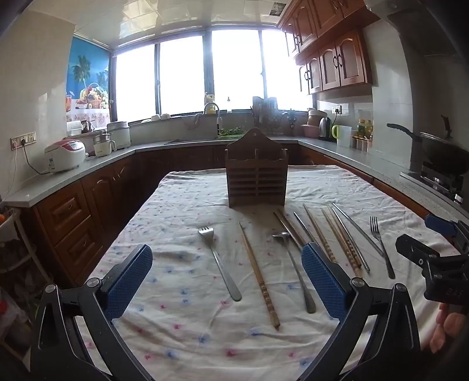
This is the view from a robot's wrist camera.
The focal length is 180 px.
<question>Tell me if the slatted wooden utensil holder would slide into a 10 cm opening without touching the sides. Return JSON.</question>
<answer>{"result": false}</answer>
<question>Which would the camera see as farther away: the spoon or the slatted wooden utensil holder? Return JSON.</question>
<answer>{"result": "slatted wooden utensil holder"}</answer>
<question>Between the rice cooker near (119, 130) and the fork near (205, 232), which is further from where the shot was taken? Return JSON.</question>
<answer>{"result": "rice cooker"}</answer>
